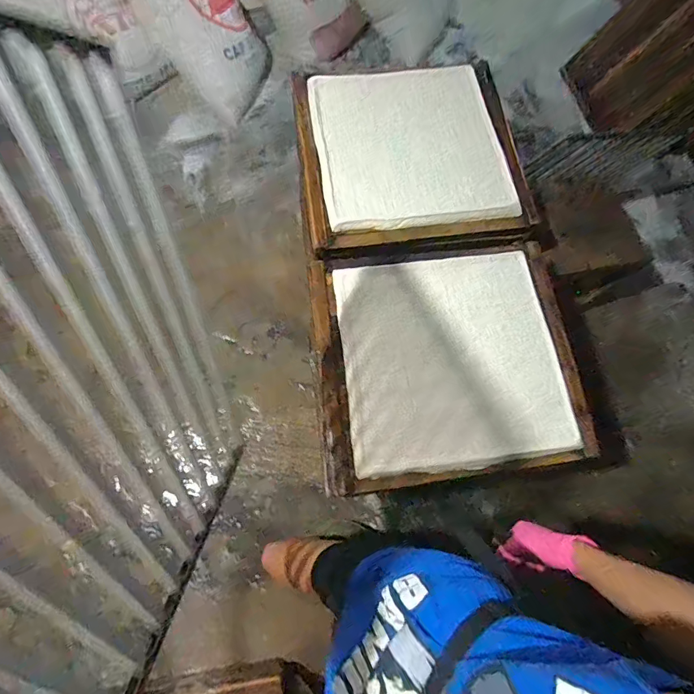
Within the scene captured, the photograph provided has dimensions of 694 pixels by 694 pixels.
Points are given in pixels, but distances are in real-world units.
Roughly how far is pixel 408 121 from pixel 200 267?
2.888 ft

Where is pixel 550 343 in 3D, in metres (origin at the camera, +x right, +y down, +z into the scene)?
(0.449, -0.007, 0.907)

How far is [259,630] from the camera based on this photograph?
48.13 inches

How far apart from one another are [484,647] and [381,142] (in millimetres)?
1061

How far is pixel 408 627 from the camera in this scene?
44.6cm

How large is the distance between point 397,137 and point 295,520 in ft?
3.82

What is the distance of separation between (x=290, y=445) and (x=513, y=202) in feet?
3.20

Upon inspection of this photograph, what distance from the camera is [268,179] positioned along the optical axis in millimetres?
1794

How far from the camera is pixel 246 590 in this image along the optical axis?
1.25 m

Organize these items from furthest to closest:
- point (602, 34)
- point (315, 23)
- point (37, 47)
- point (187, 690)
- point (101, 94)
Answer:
point (315, 23) > point (602, 34) > point (187, 690) > point (101, 94) > point (37, 47)

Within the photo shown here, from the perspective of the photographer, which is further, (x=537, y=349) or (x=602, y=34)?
(x=602, y=34)

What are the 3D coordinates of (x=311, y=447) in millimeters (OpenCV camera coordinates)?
(-120, 336, 1369)

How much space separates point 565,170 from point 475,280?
23.75 inches

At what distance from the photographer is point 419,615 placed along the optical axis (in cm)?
44.8

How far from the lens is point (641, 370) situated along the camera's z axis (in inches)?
55.75

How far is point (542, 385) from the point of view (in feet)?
2.87

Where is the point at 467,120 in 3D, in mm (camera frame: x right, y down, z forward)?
(319, -602, 1092)

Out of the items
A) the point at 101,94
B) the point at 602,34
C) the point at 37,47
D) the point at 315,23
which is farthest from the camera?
the point at 315,23

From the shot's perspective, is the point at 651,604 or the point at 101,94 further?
the point at 651,604

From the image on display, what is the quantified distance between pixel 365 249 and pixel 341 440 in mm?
462

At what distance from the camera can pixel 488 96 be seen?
43.76 inches

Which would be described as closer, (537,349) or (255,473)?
(537,349)

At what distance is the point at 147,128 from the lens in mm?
1886
